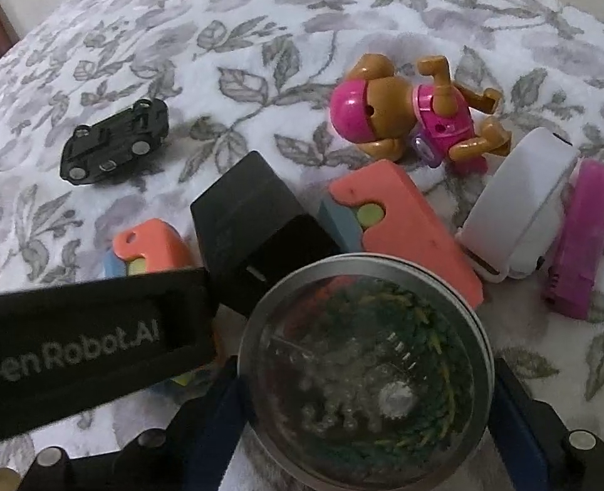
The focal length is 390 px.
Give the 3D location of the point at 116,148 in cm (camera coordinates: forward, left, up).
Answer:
(19.5, 10.5, 5.4)

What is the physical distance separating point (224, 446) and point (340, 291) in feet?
0.168

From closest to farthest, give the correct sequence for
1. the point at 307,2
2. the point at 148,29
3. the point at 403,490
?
the point at 403,490 → the point at 307,2 → the point at 148,29

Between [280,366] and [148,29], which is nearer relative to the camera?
[280,366]

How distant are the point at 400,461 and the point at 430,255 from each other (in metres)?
0.069

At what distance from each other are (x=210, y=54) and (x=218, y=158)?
4.51 inches

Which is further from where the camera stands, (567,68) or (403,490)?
(567,68)

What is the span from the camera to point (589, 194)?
0.136 metres

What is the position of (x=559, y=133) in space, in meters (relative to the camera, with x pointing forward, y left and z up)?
(0.163, -0.132, 0.061)

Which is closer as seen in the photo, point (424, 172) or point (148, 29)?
point (424, 172)

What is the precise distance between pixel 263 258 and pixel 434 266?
57 millimetres

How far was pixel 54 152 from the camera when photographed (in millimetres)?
246

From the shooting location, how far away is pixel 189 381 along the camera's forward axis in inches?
5.42

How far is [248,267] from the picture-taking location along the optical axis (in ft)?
0.402

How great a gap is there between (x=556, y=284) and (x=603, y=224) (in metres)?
0.042

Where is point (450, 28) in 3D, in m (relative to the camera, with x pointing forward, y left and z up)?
(0.222, -0.097, 0.152)

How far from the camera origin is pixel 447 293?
0.281ft

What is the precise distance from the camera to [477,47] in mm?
192

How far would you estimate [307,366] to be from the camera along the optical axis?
102 mm

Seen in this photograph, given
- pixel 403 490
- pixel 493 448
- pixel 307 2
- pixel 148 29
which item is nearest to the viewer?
pixel 403 490

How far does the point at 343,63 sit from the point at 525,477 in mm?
224

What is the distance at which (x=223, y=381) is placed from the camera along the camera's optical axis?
0.333 ft

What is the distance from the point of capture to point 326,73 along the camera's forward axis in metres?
0.215
